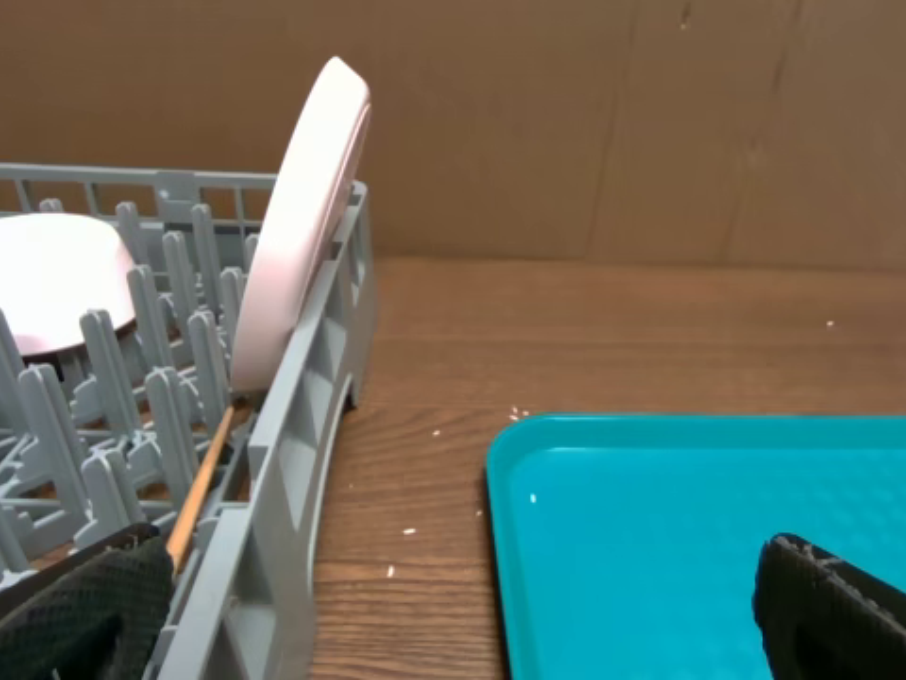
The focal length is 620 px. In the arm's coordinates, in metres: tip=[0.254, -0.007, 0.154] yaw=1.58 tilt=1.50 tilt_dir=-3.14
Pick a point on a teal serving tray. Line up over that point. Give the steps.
Teal serving tray: at (642, 501)
Spot straight below the gripper: below the image
Gap right in the image: about 0.109 m
Gap up in the image: about 0.181 m
Image right, in the arm's axes = (cos(yaw), sin(yaw)) = (cos(1.58), sin(1.58)) = (-0.009, 1.000)
Image up, in the arm's axes = (-sin(yaw), cos(yaw)) = (-1.000, -0.009)
Move = gap right * image right + gap up * image up = 0.109 * (-0.009, 1.000) + 0.181 * (-1.000, -0.009) = (-0.182, 0.107) m
Goal = tip + move = (0.254, -0.007) + (-0.182, 0.107) = (0.072, 0.100) m
Distance to move = sqrt((-0.182)^2 + 0.107^2) = 0.211 m
Lined up already (within 0.02 m)? 0.211 >= 0.02, so no
